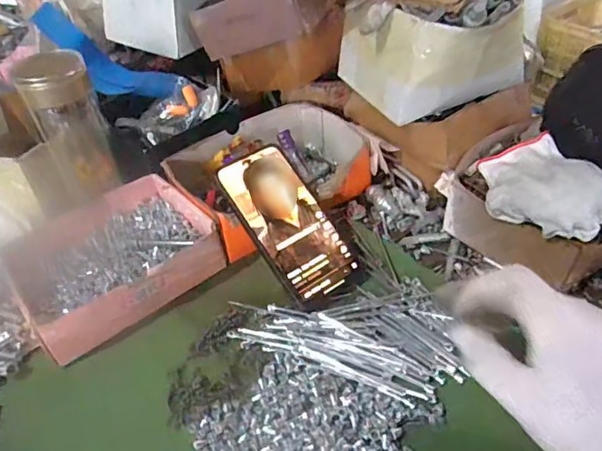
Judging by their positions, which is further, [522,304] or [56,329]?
[56,329]

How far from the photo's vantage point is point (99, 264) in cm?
48.4

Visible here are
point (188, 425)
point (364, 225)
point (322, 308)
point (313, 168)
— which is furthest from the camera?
point (313, 168)

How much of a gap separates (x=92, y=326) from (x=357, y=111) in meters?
0.358

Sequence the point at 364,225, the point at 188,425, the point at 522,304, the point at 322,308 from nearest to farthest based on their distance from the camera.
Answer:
the point at 522,304 → the point at 188,425 → the point at 322,308 → the point at 364,225

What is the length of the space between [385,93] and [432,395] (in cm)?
27.0

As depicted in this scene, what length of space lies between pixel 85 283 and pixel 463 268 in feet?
1.150

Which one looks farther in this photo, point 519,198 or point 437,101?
point 437,101

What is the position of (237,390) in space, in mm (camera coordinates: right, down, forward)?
(-50, 131, 395)

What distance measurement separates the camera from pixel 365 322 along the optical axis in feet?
1.413

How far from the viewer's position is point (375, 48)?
47.1cm

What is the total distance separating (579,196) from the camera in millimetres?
385

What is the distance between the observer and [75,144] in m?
0.499

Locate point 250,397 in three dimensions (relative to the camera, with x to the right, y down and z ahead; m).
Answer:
(-0.039, 0.134, 0.389)

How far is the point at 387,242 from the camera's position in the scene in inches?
19.79

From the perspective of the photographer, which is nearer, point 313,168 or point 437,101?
point 437,101

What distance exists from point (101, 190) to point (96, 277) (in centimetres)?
11.2

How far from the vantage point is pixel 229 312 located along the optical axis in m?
0.450

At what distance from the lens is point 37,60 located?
444 mm

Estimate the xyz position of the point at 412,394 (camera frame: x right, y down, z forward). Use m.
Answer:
(0.084, 0.128, 0.380)

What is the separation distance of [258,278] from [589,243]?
11.40 inches

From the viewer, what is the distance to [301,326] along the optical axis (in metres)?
0.431

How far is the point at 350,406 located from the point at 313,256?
138 mm
